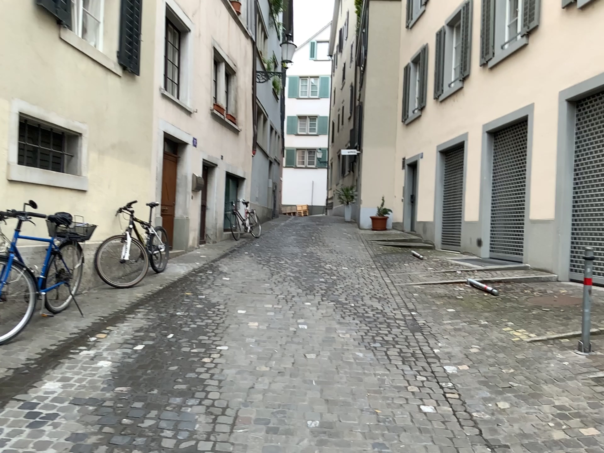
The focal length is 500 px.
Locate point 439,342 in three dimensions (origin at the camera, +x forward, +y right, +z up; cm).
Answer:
(448, 126, -103)

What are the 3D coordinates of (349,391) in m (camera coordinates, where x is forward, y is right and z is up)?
(3.37, 0.35, -1.11)

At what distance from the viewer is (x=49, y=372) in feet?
11.4

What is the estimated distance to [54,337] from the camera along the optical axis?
418cm

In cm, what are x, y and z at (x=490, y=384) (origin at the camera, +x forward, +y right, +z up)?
(353, 136, -111)

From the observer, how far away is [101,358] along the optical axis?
12.4ft

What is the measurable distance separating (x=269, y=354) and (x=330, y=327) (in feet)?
3.30

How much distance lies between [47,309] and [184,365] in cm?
201

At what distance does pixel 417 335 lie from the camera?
4.70 meters

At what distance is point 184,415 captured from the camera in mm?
2930

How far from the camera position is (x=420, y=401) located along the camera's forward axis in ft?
10.7

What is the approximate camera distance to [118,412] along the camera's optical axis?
292 cm

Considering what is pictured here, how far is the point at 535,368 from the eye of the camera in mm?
3793

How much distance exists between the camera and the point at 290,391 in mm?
3330
